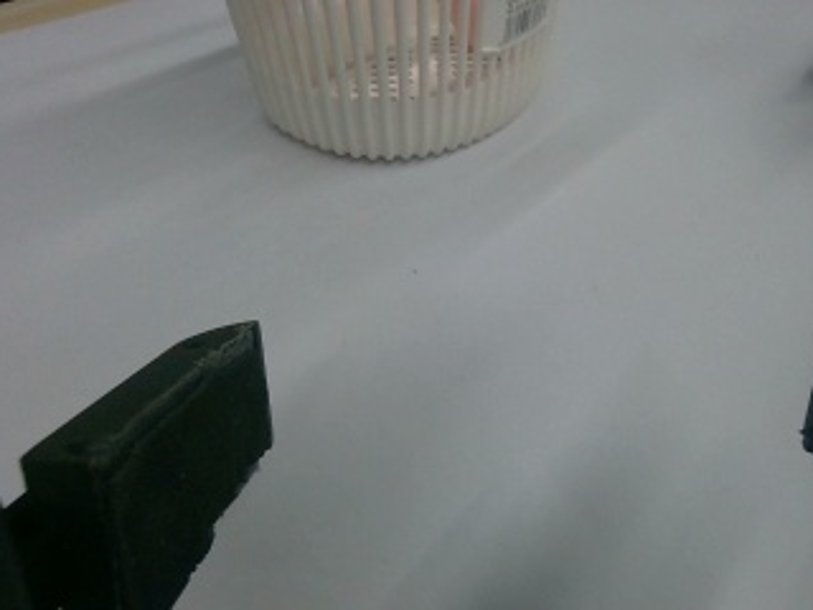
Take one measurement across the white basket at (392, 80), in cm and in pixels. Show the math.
Actual span ≈ 12.8 cm
Edges: (252, 80), (539, 80)
Span in pixels = 539 - 252 = 287 px
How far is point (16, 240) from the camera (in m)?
0.200
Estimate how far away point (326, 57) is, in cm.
20.5
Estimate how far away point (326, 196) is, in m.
0.227
